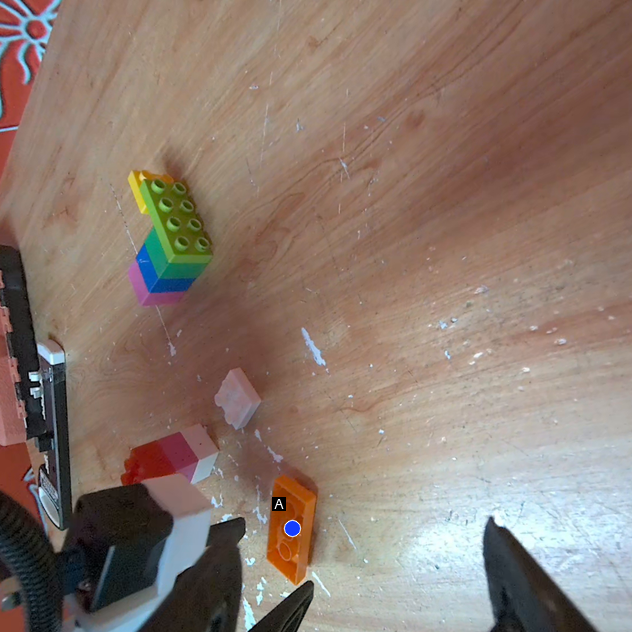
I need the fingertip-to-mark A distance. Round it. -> ~19 centimetres
